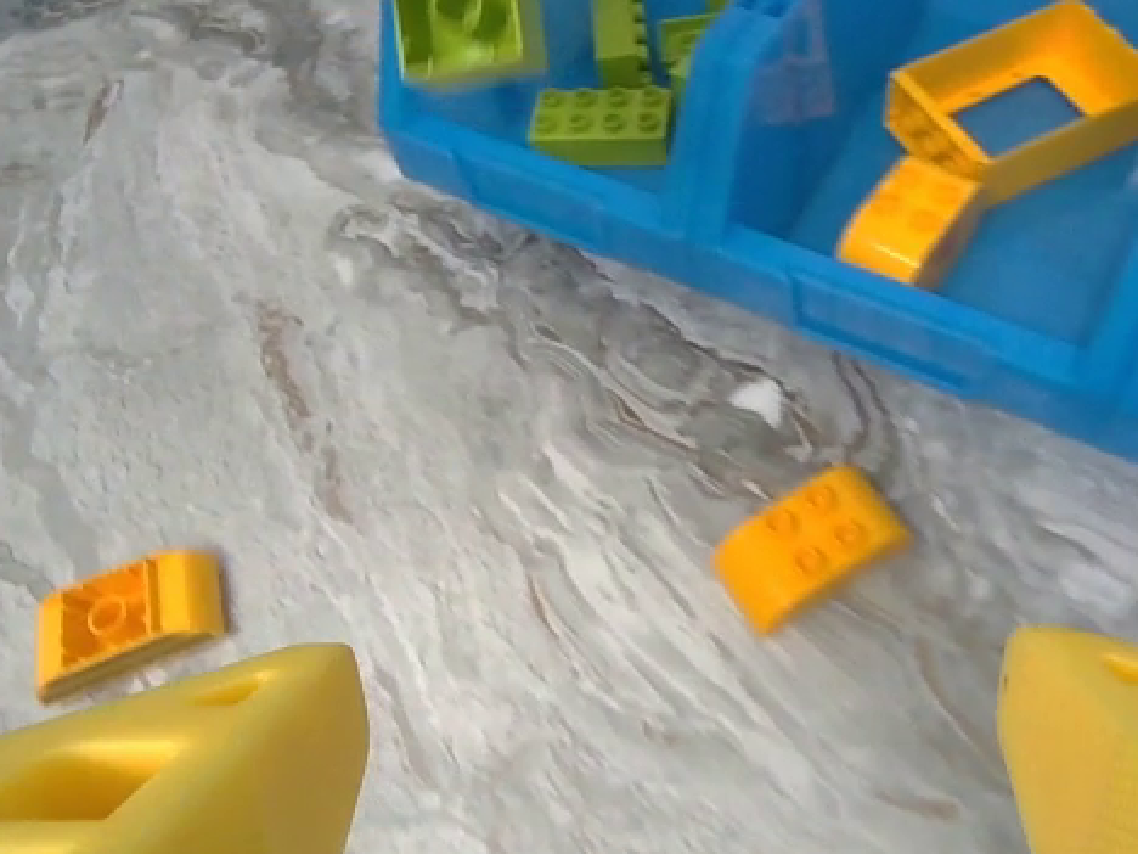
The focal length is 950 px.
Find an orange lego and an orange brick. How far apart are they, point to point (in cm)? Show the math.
Orange lego: pixel (808, 543), depth ≈ 31.3 cm
Orange brick: pixel (910, 222), depth ≈ 35.6 cm
Gap in the image plane ≈ 11.9 cm
Depth gap = 35.6 - 31.3 = 4.3 cm
Distance = sqrt(gap in the image plane^2 + depth gap^2) = sqrt(11.9^2 + 4.3^2) = 12.7 cm
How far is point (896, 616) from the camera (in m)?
0.315
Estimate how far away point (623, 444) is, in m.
0.364
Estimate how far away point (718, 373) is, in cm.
37.7
